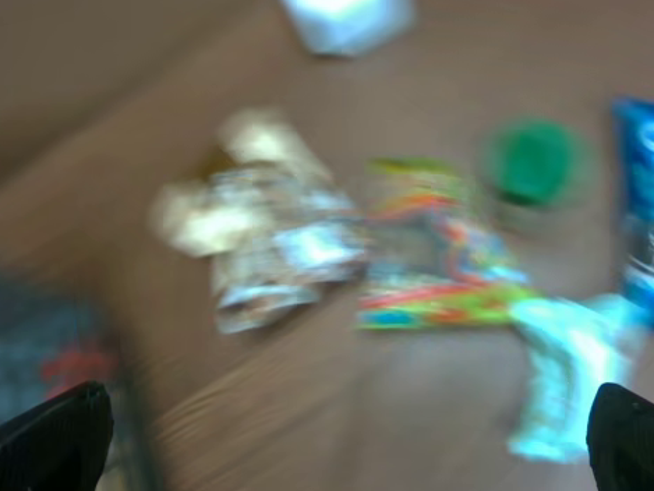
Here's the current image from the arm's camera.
> Estimate the extra distance from the camera to pixel (607, 73) compared with pixel (564, 395). In mm, please.
67 millimeters.
> Depth-wise, pixel (630, 233) or pixel (215, 250): which comes first?
Pixel (630, 233).
> Estimate depth: pixel (198, 29). In mm, please.
568 millimeters.
> Could you estimate how far pixel (52, 24) is from the camera, in mm?
488 millimeters.
